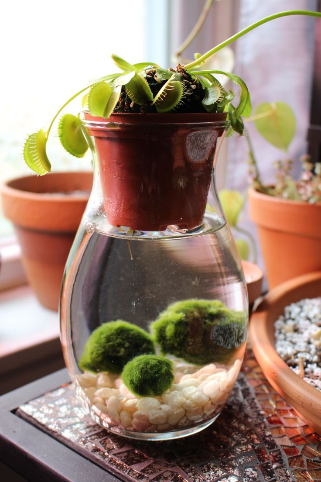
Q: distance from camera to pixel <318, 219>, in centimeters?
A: 61.4 centimeters
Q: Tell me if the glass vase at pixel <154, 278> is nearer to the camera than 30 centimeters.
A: no
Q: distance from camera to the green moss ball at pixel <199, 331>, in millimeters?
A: 423 millimeters
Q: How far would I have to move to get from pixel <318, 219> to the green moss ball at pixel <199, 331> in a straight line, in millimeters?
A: 229 millimeters
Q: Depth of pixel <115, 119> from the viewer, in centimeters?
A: 39.3 centimeters
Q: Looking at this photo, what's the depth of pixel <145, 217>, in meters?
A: 0.410 meters
